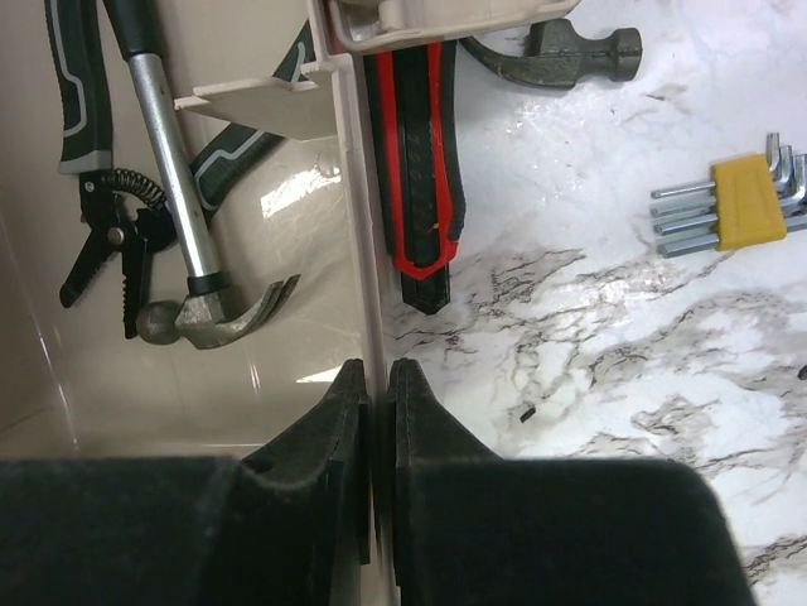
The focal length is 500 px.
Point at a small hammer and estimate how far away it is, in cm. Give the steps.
Location: (561, 56)
Opposite edges: (470, 54), (641, 54)
Apparent span = 641 - 470 = 171 px
True span ~ 6.2 cm
Depth = focal length * true span / apparent span = 500 * 6.2 / 171 = 18.1 cm
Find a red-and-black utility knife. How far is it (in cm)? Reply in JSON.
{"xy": [410, 82], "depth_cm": 17.5}
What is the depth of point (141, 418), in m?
0.252
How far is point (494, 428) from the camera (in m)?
0.233
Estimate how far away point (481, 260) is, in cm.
21.4
